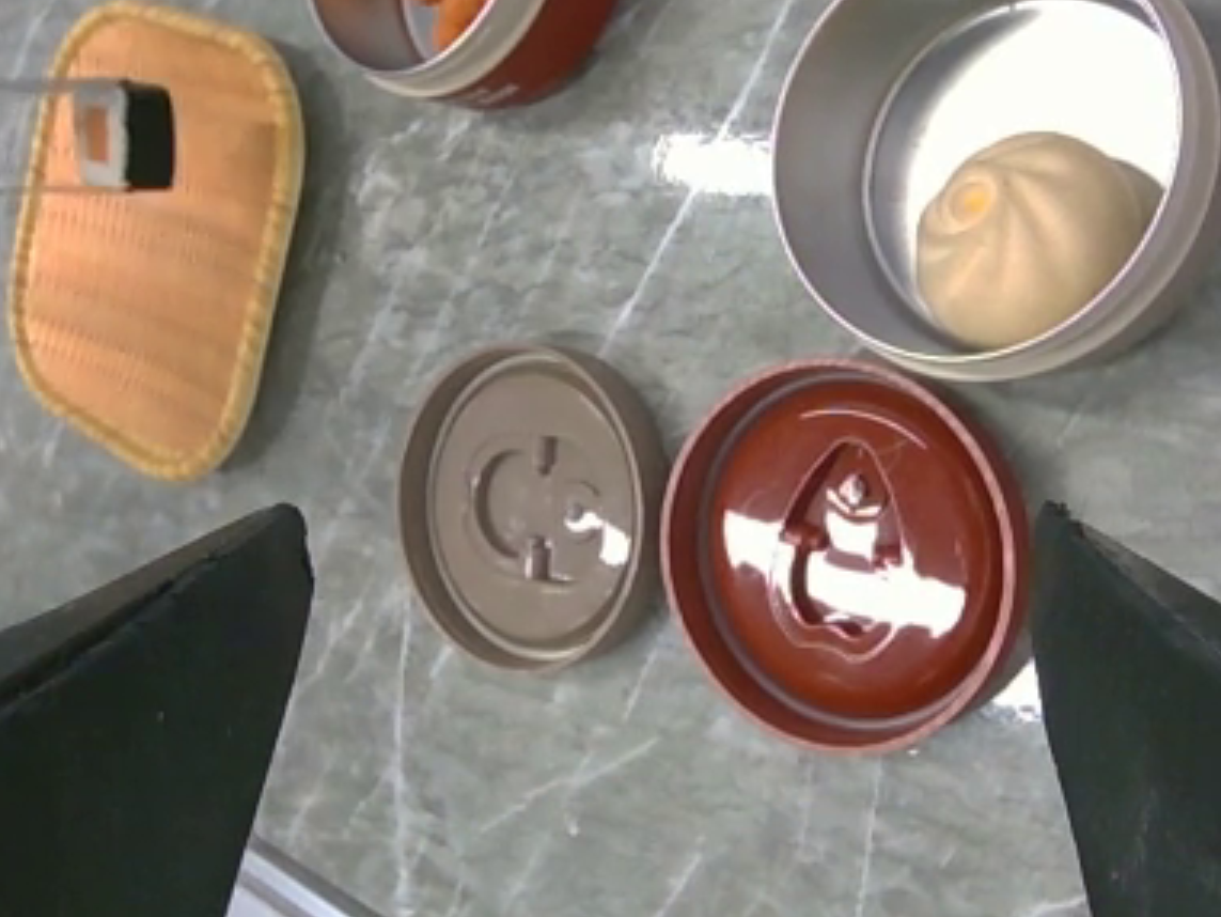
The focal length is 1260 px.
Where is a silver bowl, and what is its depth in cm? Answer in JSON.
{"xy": [998, 30], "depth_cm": 35.4}
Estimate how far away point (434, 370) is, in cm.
49.0
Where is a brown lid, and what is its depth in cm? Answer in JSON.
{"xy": [530, 472], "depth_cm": 45.6}
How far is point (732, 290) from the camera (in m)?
0.415
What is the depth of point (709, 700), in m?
0.416
